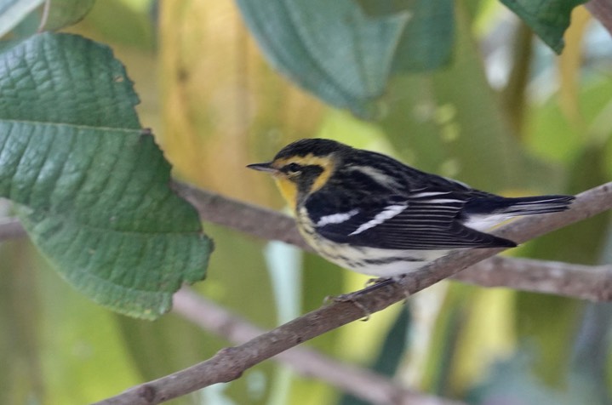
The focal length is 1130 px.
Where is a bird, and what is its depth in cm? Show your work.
Location: (387, 208)
Edge pixels: (249, 167), (566, 208)
Apparent size = sqrt((566 - 249)^2 + (208 - 167)^2) = 320 px
True size ≈ 11.2 cm
Distance from the camera = focal length * true size / apparent size = 1130 * 11.2 / 320 = 39.5 cm
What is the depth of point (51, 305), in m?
0.444
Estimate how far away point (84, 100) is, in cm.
33.4
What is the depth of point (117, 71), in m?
0.336
